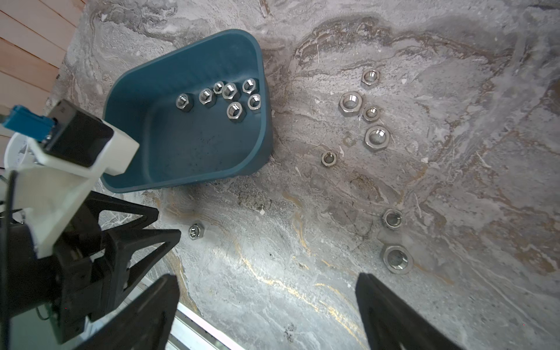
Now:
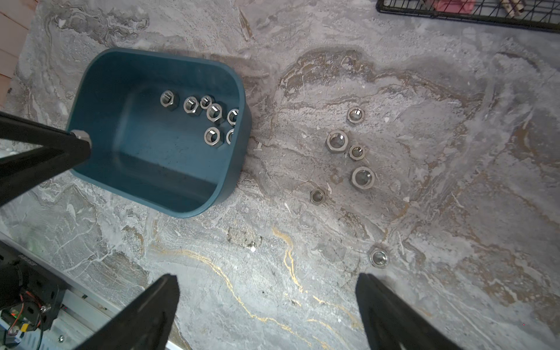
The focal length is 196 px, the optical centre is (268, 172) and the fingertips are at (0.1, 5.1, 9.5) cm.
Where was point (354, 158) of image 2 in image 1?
[368, 119]
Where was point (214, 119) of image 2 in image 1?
[230, 96]
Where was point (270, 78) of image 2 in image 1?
[285, 49]
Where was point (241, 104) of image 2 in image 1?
[259, 69]
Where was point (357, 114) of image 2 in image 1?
[372, 76]
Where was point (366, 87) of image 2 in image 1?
[382, 51]
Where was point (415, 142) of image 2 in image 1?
[435, 102]
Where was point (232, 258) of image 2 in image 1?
[242, 221]
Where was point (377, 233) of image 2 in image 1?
[391, 195]
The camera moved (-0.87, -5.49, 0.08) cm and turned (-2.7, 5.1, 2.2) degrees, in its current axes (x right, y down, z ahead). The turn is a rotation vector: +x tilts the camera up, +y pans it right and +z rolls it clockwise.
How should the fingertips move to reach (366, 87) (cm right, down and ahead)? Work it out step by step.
In image 1: (382, 51)
Lens distortion: small
Without the rotation = (382, 51) rotated by (2.7, -5.1, -2.2) degrees = (358, 40)
Parallax in y = 40 − 87 = -47 px
Pixels from centre = 40 − 172 = -132 px
Depth = (focal length × move down − pixels from centre × move ahead) ÷ parallax = (196 × (-5.49) − (-132) × 0.08) ÷ (-47) = (-1076.04 − (-10.56)) ÷ (-47) = -1065.48 ÷ (-47) = 22.7 cm
Right of the camera ≈ 11.3 cm
Down from the camera ≈ -9.3 cm
Offset = (right, down, depth) − fingertips = (11.3, -9.3, 22.7) − (0.1, 5.1, 9.5) = (11.2, -14.4, 13.2) cm
Is that point where the fingertips would close? no
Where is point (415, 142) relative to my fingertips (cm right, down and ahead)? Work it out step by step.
In image 1: (435, 102)
Lens distortion: small
Without the rotation = (435, 102) rotated by (2.7, -5.1, -2.2) degrees = (407, 91)
Parallax in y = 91 − 142 = -51 px
Pixels from centre = 91 − 172 = -81 px
Depth = (focal length × move down − pixels from centre × move ahead) ÷ parallax = (196 × (-5.49) − (-81) × 0.08) ÷ (-51) = (-1076.04 − (-6.48)) ÷ (-51) = -1069.56 ÷ (-51) = 21.0 cm
Right of the camera ≈ 15.8 cm
Down from the camera ≈ -3.0 cm
Offset = (right, down, depth) − fingertips = (15.8, -3.0, 21.0) − (0.1, 5.1, 9.5) = (15.7, -8.1, 11.5) cm
Is that point where the fingertips would close? no
